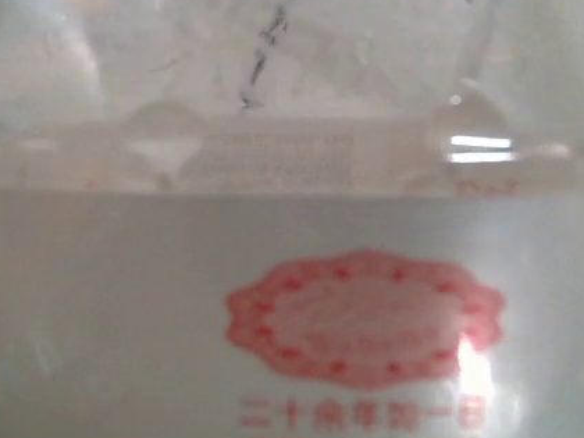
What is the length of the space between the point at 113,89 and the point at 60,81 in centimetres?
2.0

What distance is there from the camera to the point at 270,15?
0.803 feet

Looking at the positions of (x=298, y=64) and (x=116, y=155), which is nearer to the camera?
(x=116, y=155)

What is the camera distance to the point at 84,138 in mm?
210

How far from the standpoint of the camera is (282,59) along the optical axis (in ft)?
0.806

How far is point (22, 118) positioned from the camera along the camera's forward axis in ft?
0.671

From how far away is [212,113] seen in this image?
0.761 feet

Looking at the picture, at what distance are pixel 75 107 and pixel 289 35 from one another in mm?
100

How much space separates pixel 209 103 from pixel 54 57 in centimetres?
6.4

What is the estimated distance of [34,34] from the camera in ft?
0.691

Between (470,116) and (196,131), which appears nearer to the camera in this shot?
(196,131)

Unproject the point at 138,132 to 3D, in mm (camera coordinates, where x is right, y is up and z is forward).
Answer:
(-62, 35, 218)

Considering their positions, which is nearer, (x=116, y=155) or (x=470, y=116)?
(x=116, y=155)

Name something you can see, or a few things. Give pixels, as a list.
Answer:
- bottle (288, 264)

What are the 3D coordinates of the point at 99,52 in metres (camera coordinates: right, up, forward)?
(-0.079, 0.068, 0.218)

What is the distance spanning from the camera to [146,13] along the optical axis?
226 mm

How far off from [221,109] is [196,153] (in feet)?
0.078

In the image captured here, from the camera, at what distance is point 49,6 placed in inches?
8.41
